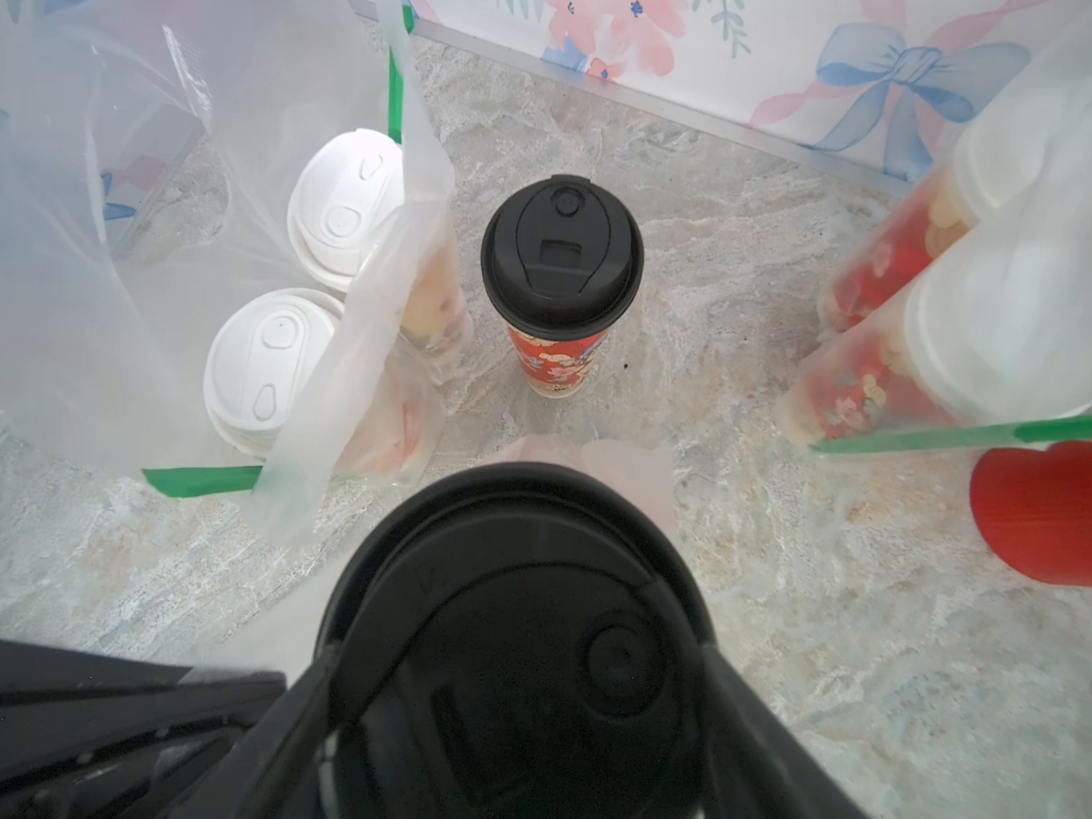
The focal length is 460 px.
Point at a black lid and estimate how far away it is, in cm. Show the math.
Position in the image: (561, 243)
Endpoints: (491, 220), (633, 298)
Size in the image = sqrt((633 - 491)^2 + (298 - 220)^2) = 162 px
Physical size: about 8.5 cm
Distance = focal length * physical size / size in the image = 460 * 8.5 / 162 = 24.1 cm
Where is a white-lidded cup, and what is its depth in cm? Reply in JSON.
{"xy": [347, 194], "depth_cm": 25.7}
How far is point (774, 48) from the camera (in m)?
0.41
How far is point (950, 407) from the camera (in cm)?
22.4
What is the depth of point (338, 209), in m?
0.26
